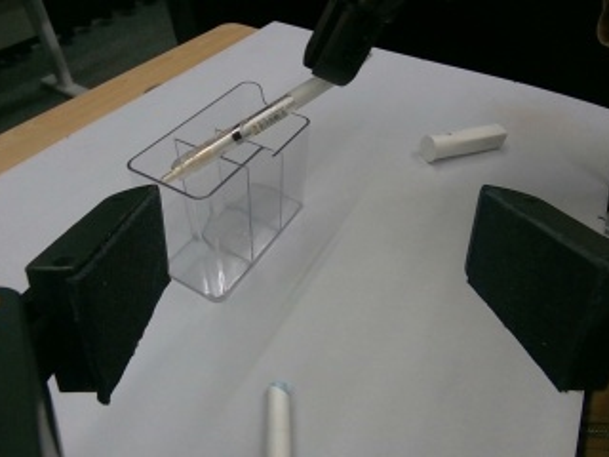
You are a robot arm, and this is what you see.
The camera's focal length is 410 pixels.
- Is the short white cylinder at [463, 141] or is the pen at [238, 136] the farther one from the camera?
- The short white cylinder
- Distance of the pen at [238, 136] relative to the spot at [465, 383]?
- 20.7 cm
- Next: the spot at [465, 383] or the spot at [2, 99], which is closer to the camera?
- The spot at [465, 383]
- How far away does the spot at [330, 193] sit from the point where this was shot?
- 38.4 cm
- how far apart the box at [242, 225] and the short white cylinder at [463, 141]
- 26.0 cm
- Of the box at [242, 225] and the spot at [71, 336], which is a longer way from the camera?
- The box at [242, 225]
